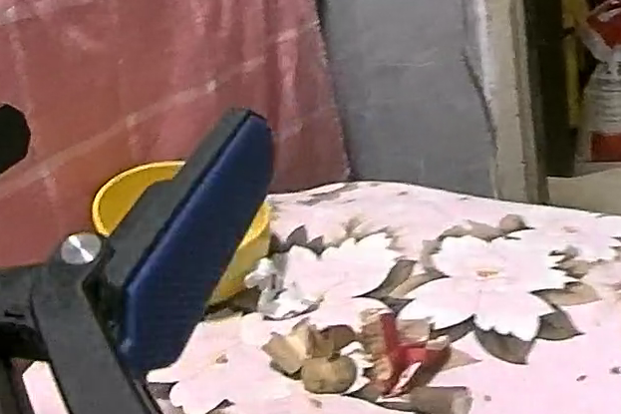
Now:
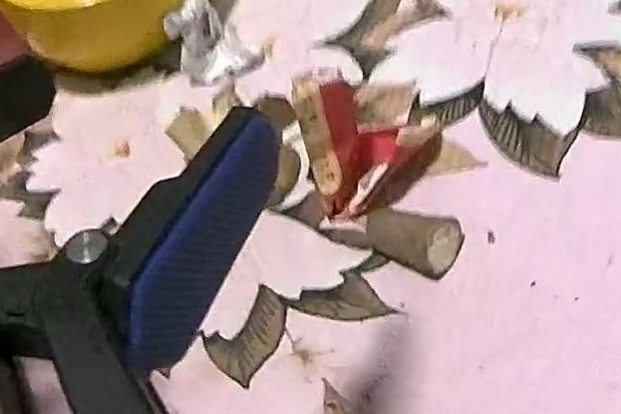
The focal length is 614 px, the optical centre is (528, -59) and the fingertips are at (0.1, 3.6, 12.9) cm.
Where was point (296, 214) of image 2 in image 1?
[359, 395]
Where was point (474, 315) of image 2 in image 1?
out of view
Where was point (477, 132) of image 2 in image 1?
[473, 343]
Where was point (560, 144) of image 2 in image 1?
[526, 346]
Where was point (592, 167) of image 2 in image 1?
[546, 356]
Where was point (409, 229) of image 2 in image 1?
[438, 395]
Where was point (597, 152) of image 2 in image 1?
[549, 348]
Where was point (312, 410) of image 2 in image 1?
out of view
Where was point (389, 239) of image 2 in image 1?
[425, 403]
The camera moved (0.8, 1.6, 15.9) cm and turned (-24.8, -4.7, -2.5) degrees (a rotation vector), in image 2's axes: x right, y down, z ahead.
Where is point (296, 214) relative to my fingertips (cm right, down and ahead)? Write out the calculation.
Same point in image 1: (359, 395)
Lens distortion: too large to triangulate
Depth ≈ 19.8 cm
Right of the camera ≈ -8.5 cm
Down from the camera ≈ 10.1 cm
Offset = (right, down, depth) - fingertips = (-8.5, 10.1, 19.8) - (0.1, 3.6, 12.9) = (-8.6, 6.5, 6.9) cm
Between the fingers? no
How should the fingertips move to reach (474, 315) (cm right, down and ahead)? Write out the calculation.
Same point in image 1: out of view, so can't triangulate
Depth ≈ 15.5 cm
Right of the camera ≈ -1.6 cm
Down from the camera ≈ 11.0 cm
Offset = (right, down, depth) - fingertips = (-1.6, 11.0, 15.5) - (0.1, 3.6, 12.9) = (-1.7, 7.4, 2.6) cm
Between the fingers? no
